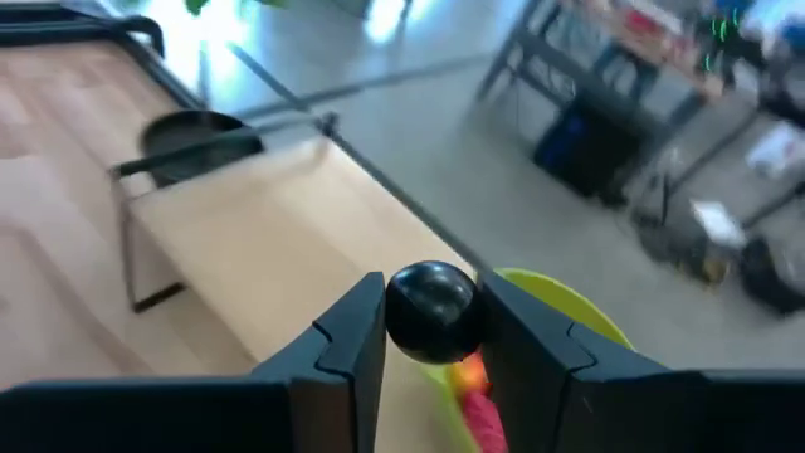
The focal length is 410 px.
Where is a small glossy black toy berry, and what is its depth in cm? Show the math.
Position in the image: (430, 306)
Edges: (434, 261), (434, 364)
Apparent size = 364 - 261 = 103 px
Physical size ~ 2.4 cm
Distance from the camera = focal length * physical size / apparent size = 410 * 2.4 / 103 = 9.6 cm
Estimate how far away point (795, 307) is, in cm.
247.6
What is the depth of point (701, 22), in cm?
247.0
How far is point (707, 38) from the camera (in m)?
2.457
